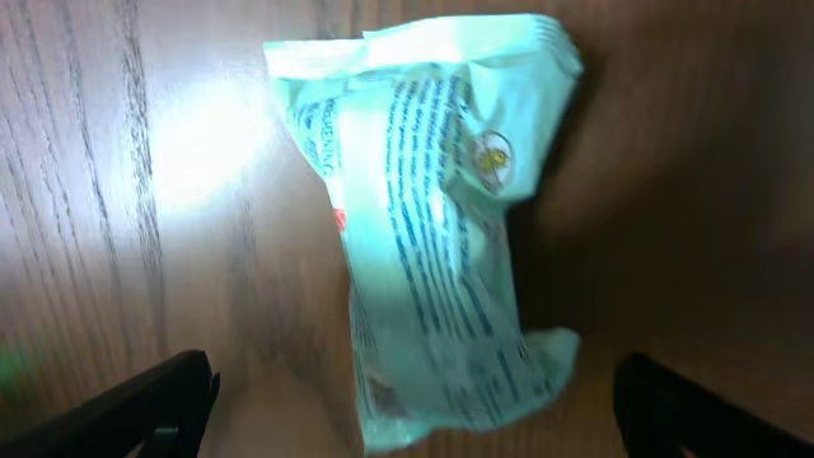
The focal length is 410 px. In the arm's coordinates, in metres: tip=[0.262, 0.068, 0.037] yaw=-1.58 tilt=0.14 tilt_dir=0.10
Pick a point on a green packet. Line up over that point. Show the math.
Green packet: at (422, 106)
Going straight down, the gripper lands at: (405, 364)
Offset right in the image ≈ 0.002 m
Offset up in the image ≈ 0.060 m
Image right, in the arm's axes = (cos(yaw), sin(yaw)) = (cos(-1.58), sin(-1.58)) = (-0.009, -1.000)
Image up, in the arm's axes = (-sin(yaw), cos(yaw)) = (1.000, -0.009)
Move = offset right · image right + offset up · image up = 0.002 · (-0.009, -1.000) + 0.060 · (1.000, -0.009) = (0.060, -0.003) m
Target = tip + move = (0.262, 0.068) + (0.060, -0.003) = (0.322, 0.065) m
Distance to move = √(0.060² + (-0.003)²) = 0.060 m
Lined up already (within 0.02 m)? 0.060 ≥ 0.02, so no
